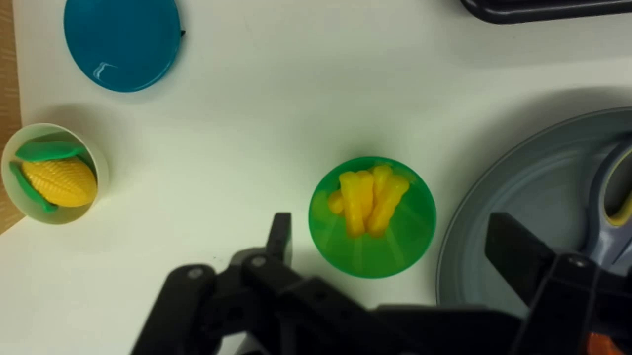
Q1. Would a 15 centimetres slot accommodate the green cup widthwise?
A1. Yes.

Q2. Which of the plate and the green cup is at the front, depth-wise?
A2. The green cup.

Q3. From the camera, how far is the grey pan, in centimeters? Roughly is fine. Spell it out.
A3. Twenty-eight centimetres.

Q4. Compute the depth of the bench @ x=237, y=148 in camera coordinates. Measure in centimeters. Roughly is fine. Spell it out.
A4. Thirty centimetres.

